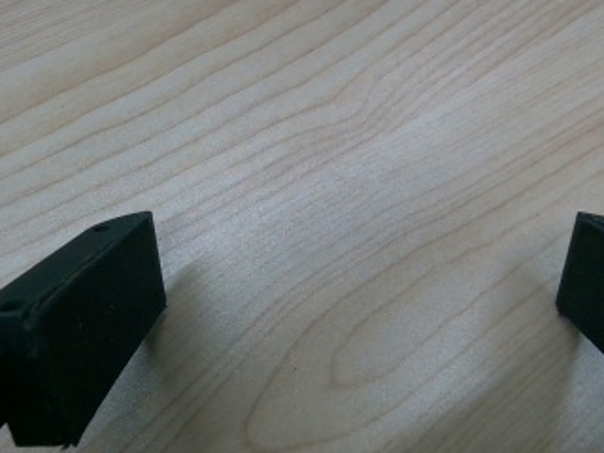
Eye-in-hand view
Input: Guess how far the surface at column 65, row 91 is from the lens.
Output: 4.9 in
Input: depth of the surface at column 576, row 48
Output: 4.8 in
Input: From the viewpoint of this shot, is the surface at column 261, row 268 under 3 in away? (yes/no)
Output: no
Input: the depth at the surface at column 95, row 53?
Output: 5.1 in
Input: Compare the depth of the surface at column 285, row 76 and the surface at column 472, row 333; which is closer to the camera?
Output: the surface at column 472, row 333
